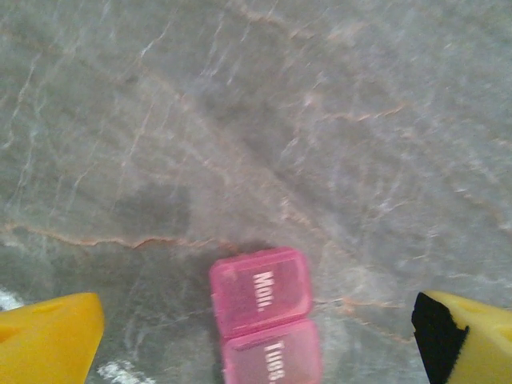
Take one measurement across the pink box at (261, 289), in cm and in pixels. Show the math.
True size ≈ 4.0 cm
Edge pixels: (212, 302), (309, 278)
Size in pixels = √((309 - 212)² + (302 - 278)²) = 100 px
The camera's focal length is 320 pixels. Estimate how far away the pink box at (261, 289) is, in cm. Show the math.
Depth = focal length × true size / size in pixels = 320 × 4.0 / 100 = 12.8 cm
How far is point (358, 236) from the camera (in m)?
0.164
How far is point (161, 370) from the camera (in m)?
0.132
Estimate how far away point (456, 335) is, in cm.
7.2
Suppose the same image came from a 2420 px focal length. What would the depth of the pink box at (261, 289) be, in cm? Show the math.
Depth = focal length × true size / size in pixels = 2420 × 4.0 / 100 = 96.8 cm
